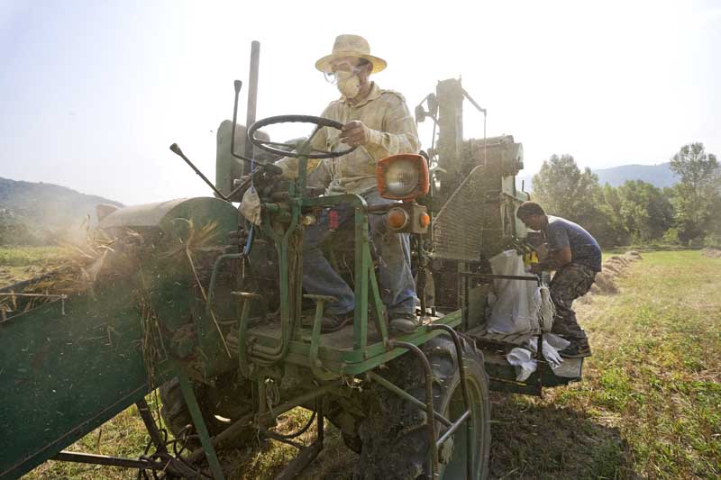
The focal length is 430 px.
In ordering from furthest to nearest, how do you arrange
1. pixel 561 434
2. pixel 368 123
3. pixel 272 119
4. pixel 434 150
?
pixel 434 150 > pixel 561 434 > pixel 368 123 > pixel 272 119

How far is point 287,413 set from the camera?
422 centimetres

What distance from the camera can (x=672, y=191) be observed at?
180 feet

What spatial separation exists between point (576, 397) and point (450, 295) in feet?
5.76

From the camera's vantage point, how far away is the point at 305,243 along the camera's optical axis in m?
2.51

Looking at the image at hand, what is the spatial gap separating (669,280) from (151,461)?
17.2 metres

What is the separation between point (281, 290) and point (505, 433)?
292 centimetres

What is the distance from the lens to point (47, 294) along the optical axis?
1674 mm

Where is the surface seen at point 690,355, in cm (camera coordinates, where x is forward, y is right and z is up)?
(574, 446, -156)

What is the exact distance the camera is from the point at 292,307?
193 cm

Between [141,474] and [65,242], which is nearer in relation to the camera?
[65,242]

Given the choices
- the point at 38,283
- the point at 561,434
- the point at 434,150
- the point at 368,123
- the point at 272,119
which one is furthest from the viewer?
the point at 434,150

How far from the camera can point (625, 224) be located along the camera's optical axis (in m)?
50.5

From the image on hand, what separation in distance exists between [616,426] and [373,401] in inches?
117

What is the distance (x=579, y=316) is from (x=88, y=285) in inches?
362

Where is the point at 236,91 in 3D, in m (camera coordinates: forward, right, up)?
(2.16, -0.63, 0.76)

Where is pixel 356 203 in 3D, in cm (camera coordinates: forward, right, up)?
(182, -2, 16)

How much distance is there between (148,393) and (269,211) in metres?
1.10

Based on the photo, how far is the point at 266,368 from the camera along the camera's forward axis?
2.07 metres

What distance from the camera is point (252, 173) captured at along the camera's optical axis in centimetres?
205

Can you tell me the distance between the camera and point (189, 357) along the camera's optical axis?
218cm

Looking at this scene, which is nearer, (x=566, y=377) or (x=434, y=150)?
(x=566, y=377)

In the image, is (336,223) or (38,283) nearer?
(38,283)
